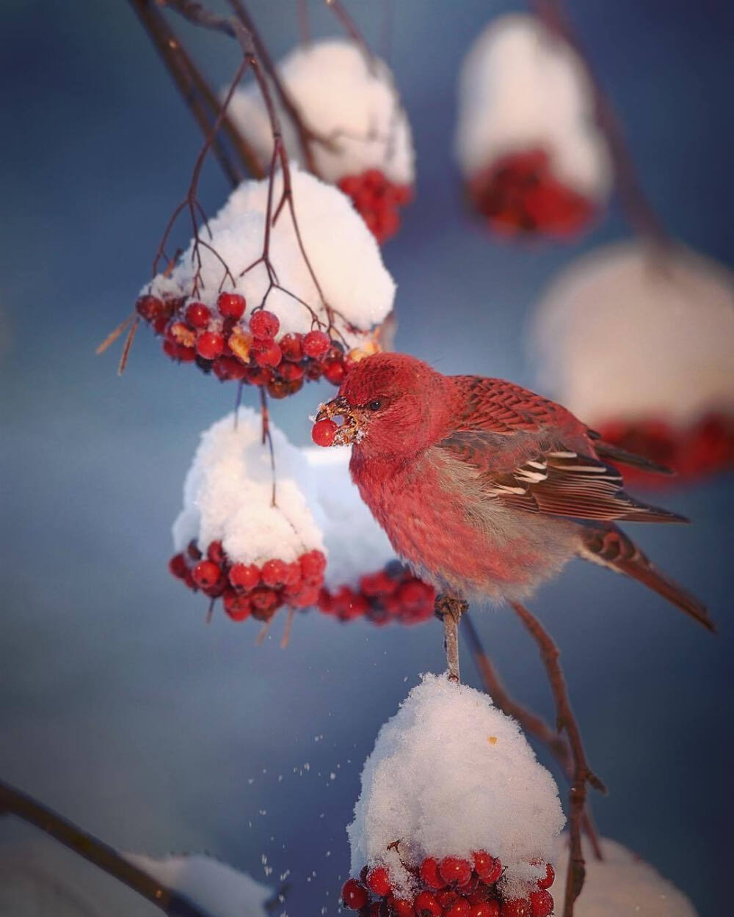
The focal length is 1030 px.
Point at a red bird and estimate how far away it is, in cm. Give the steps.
Pixel: (490, 483)
Edge pixels: (330, 403), (713, 626)
Apparent size = √((713 - 330)² + (626 - 403)²) = 443 px
True size ≈ 18.2 cm
Distance = focal length · true size / apparent size = 1030 · 18.2 / 443 = 42.3 cm
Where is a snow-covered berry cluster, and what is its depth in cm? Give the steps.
Pixel: (529, 131)
Edge pixels: (507, 15), (550, 234)
Apparent size = √((550 - 507)² + (234 - 15)²) = 223 px
True size ≈ 13.7 cm
Distance = focal length · true size / apparent size = 1030 · 13.7 / 223 = 63.3 cm
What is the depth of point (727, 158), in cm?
59.8
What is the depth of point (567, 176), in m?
0.613
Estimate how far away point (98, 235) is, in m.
0.537
